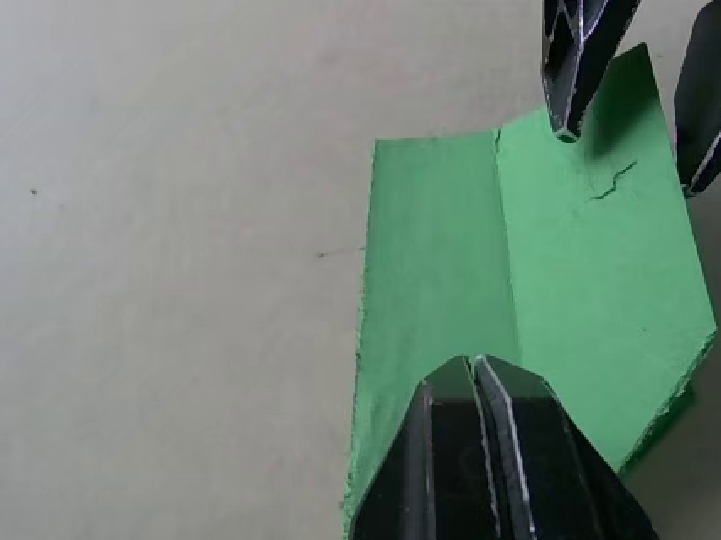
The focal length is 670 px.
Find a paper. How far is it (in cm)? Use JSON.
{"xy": [525, 247], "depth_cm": 14.7}
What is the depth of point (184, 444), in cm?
12.6
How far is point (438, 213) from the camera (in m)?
0.155
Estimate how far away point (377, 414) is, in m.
0.129
